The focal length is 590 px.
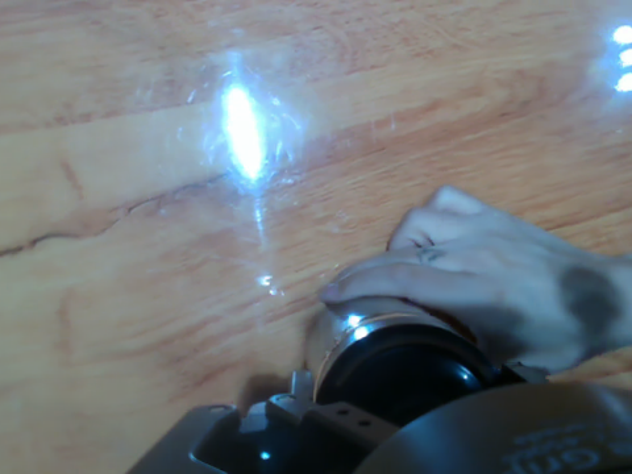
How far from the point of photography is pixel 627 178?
30.9 cm

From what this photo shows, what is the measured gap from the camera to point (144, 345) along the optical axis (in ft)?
0.97

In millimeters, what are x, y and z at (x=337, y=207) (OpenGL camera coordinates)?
(11, 15, -300)

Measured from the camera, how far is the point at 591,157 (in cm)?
30.7

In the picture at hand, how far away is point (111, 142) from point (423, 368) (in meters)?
0.19

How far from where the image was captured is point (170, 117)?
0.29 meters

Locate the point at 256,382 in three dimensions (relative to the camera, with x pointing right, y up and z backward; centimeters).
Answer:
(-3.0, -7.3, -29.9)

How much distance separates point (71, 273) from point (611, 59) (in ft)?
0.95

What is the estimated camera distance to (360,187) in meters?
0.30

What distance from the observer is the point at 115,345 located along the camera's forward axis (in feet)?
0.97

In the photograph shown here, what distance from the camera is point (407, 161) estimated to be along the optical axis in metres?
0.30

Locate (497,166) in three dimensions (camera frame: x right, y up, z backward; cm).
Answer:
(9.2, 3.6, -30.4)

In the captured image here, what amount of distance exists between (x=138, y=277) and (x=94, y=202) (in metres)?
0.04

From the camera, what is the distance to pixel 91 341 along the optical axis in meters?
0.29

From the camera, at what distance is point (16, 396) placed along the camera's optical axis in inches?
11.49

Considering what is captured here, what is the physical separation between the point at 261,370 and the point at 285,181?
3.79 inches

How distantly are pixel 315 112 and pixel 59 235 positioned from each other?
14.0 cm

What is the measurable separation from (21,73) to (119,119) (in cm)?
5.1
